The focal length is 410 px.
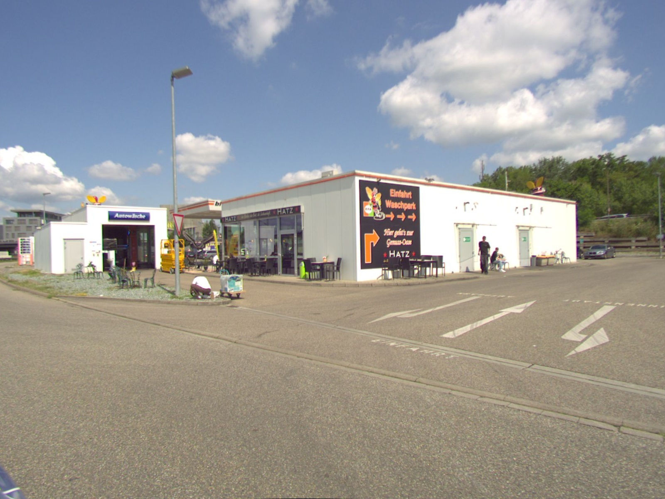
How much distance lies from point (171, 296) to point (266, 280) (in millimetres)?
6179

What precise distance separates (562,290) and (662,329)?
234 inches

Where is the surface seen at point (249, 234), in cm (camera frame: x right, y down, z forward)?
(-714, -122, 3512)

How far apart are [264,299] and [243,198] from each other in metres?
11.7

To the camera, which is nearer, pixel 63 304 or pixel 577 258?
pixel 63 304

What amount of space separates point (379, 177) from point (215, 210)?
20.0 m

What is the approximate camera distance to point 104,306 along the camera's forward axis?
11783mm

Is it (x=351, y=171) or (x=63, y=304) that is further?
(x=351, y=171)

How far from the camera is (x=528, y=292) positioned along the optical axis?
12849mm

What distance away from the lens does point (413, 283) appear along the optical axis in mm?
16515

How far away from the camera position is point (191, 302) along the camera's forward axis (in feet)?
40.4

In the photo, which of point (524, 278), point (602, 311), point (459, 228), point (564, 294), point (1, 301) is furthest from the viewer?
point (459, 228)

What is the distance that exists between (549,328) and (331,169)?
47.2 ft

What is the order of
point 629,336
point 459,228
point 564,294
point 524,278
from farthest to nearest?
1. point 459,228
2. point 524,278
3. point 564,294
4. point 629,336

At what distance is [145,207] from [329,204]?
17.6 metres

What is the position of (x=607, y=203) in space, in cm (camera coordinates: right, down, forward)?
(4241, -691, 6690)

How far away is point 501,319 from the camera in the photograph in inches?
341

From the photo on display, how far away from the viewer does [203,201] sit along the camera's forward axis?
112 ft

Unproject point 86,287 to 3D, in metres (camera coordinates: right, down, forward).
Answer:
(-10.68, 1.62, 17.33)

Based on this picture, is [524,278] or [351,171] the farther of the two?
[524,278]

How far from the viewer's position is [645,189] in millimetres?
66925

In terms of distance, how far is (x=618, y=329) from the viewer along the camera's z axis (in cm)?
747

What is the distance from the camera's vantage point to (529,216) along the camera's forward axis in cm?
2693
